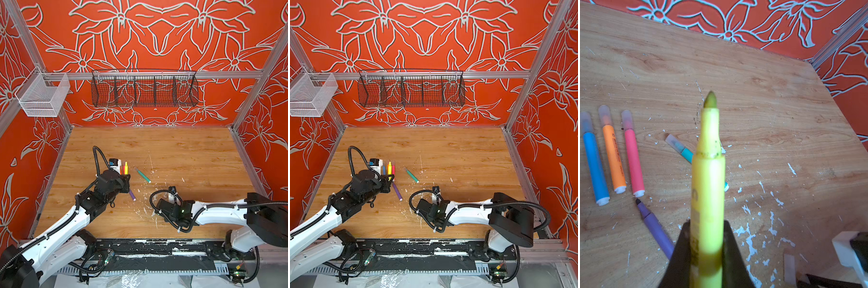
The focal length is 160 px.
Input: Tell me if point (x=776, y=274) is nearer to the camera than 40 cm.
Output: yes
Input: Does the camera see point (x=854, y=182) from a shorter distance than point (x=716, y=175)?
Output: no
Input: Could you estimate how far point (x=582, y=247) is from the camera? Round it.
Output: 17 cm.
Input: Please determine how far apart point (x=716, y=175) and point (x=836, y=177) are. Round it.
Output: Roughly 49 cm.
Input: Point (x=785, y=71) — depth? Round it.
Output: 60 cm, roughly.
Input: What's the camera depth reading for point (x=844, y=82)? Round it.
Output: 71 cm, roughly.
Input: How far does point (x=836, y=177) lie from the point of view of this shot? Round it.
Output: Its depth is about 46 cm.
